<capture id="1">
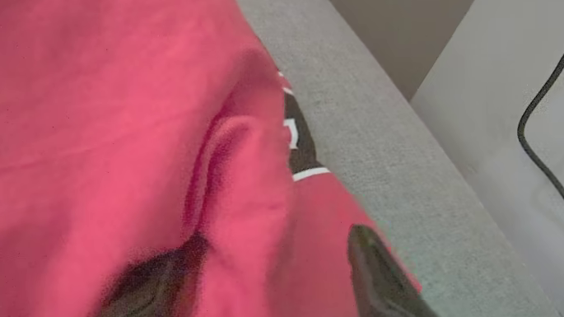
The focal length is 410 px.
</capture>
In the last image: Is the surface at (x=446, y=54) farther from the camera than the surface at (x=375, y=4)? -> Yes.
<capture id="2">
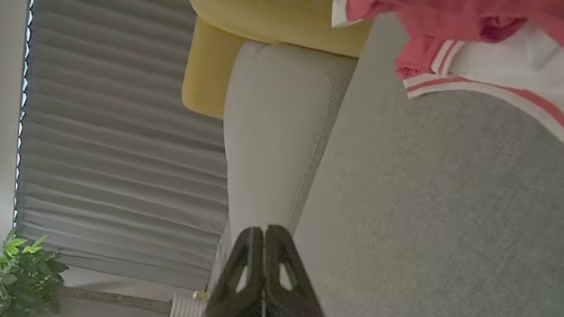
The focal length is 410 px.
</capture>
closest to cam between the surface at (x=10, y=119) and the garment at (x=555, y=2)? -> The garment at (x=555, y=2).
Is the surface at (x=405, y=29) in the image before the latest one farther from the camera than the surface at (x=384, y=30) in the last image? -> Yes.
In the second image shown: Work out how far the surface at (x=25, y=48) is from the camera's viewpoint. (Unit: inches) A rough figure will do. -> 139 in.
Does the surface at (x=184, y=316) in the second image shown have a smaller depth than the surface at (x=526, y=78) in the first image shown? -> No.
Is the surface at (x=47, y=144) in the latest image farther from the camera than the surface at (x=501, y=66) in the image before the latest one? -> Yes.
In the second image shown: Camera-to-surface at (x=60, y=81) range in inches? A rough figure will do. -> 144 in.
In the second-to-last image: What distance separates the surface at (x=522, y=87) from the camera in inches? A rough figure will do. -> 18 in.
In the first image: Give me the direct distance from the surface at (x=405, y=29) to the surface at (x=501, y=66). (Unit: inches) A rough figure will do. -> 5 in.
